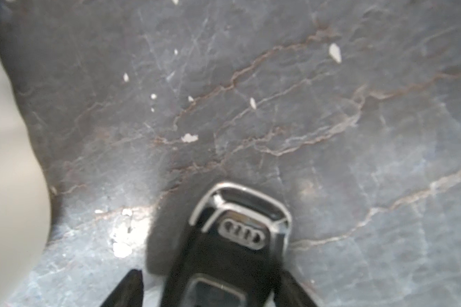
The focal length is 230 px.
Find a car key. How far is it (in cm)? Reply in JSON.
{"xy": [227, 265], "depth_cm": 8.9}
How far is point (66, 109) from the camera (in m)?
0.089
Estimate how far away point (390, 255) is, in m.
0.094
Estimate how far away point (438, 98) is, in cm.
8.1
